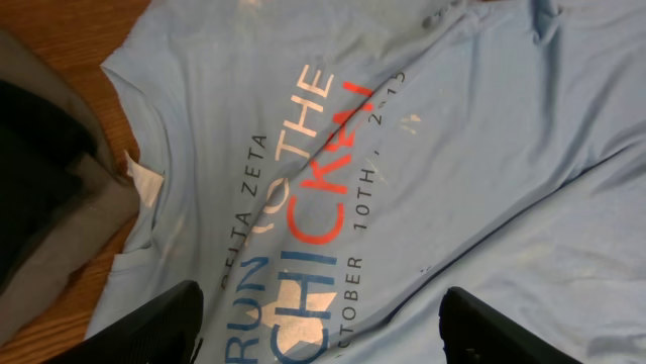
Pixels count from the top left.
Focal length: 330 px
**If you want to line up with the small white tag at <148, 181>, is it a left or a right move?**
left

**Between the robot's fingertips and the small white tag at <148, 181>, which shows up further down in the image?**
the robot's fingertips

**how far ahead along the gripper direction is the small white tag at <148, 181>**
19.1 centimetres

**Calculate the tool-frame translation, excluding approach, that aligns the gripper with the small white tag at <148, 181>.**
15.6 centimetres to the left, then 5.5 centimetres down

